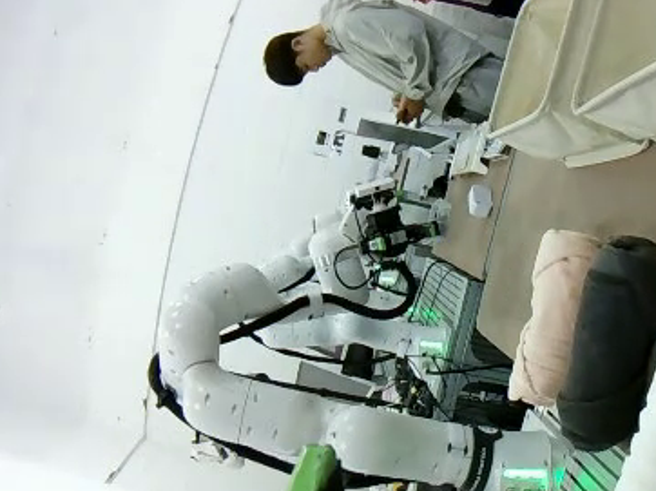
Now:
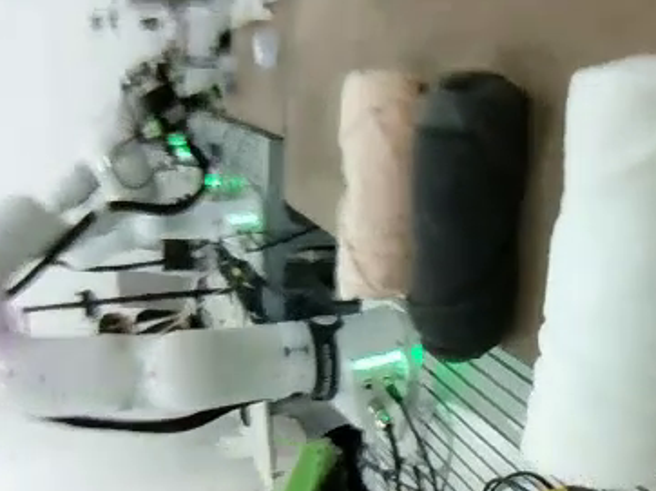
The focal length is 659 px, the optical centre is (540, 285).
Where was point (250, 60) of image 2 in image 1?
[464, 208]
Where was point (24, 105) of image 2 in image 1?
[239, 196]
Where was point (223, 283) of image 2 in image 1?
[397, 399]
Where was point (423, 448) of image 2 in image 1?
out of view
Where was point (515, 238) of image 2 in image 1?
[647, 366]
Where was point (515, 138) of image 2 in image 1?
out of view
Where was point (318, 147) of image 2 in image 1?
[511, 287]
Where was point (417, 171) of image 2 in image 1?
[584, 302]
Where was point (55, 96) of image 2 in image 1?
[269, 196]
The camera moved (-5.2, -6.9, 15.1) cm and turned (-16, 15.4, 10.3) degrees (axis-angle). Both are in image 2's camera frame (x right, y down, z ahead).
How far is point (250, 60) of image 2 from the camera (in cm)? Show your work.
Match in image 1: (464, 208)
Lens distortion: too large to triangulate
Depth by eye ≈ 208.2 cm
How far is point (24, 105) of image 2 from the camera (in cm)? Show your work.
Match in image 1: (239, 196)
Lens distortion: too large to triangulate
Depth by eye ≈ 349.5 cm
